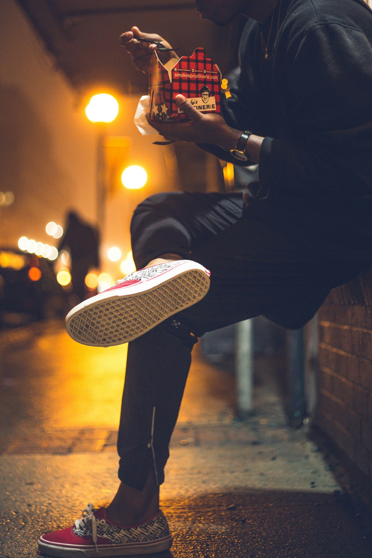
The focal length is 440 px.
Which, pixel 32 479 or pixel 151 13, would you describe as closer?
pixel 32 479

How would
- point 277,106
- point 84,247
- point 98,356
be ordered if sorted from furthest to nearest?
point 84,247 > point 98,356 > point 277,106

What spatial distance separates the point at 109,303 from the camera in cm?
116

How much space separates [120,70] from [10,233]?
140 feet

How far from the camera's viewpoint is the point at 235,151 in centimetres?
138

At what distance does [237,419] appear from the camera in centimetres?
271

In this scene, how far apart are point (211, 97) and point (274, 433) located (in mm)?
1824

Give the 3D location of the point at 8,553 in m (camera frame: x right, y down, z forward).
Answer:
(-0.51, 0.79, 1.27)

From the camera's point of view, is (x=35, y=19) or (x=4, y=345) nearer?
(x=35, y=19)

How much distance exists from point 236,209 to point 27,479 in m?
1.40

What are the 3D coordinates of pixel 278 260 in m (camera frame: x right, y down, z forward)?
(0.29, -0.06, 1.40)

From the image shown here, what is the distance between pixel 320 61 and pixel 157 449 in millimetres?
1203

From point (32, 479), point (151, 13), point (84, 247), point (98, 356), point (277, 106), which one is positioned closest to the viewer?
point (277, 106)

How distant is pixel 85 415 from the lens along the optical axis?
9.28ft

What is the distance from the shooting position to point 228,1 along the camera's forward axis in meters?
1.46

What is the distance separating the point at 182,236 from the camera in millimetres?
1407

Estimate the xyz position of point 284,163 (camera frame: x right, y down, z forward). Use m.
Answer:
(0.28, -0.33, 1.27)

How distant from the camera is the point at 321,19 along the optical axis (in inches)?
48.2

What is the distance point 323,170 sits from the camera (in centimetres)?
122

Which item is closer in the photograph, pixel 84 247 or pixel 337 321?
pixel 337 321

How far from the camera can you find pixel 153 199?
1535 millimetres

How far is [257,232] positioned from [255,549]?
3.10ft

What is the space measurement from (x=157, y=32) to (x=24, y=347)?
4.10m
